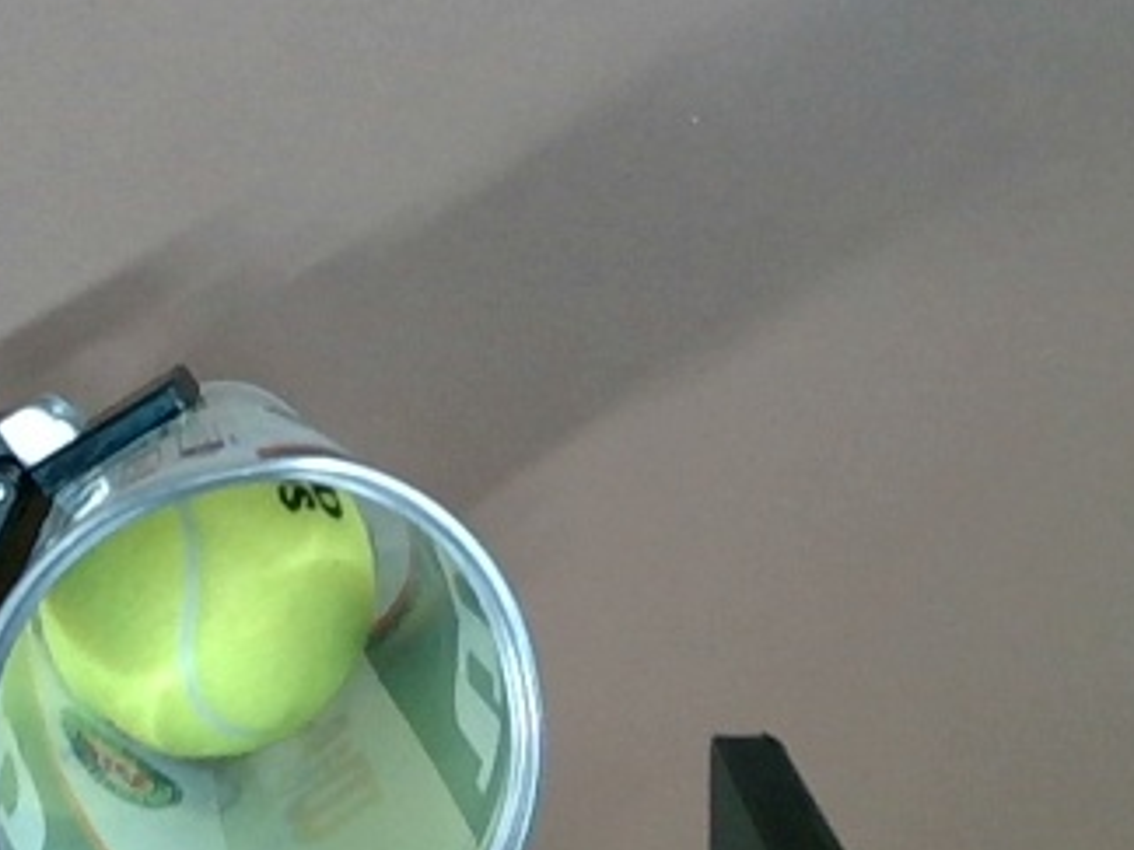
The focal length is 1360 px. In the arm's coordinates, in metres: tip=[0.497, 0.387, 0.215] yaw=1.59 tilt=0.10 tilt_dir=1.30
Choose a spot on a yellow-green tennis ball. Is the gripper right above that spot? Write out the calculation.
Yellow-green tennis ball: pixel (211, 624)
Where the gripper would land: (294, 539)
Error right in the picture ≈ -0.015 m
Error up in the picture ≈ -0.014 m
Picture right, in the arm's axes = (cos(yaw), sin(yaw)) = (cos(1.59), sin(1.59)) = (-0.019, 1.000)
Picture up, in the arm's axes = (-sin(yaw), cos(yaw)) = (-1.000, -0.019)
Move = error right · picture right + error up · picture up = -0.015 · (-0.019, 1.000) + (-0.014) · (-1.000, -0.019) = (0.014, -0.015) m
Goal = tip + move = (0.497, 0.387) + (0.014, -0.015) = (0.511, 0.372) m
Length of the move = √(0.014² + (-0.015)²) = 0.021 m
Lined up (within 0.02 m)? 0.021 ≥ 0.02, so no
